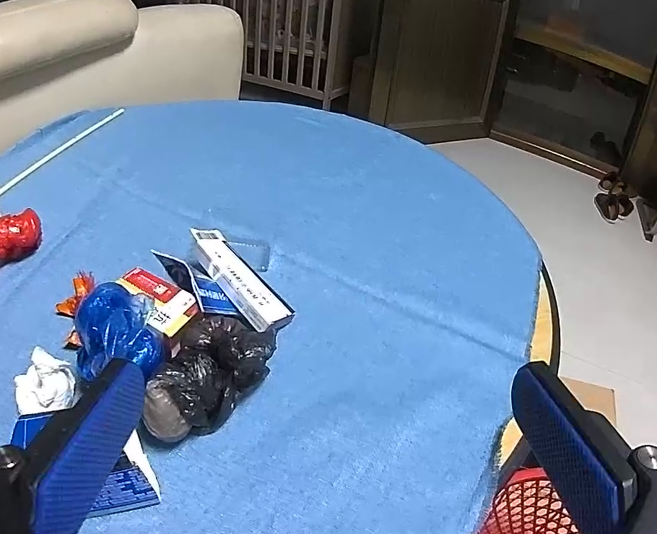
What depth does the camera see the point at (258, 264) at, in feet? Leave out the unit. 1.4
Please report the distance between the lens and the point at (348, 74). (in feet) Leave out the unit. 7.2
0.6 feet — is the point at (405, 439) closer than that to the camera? No
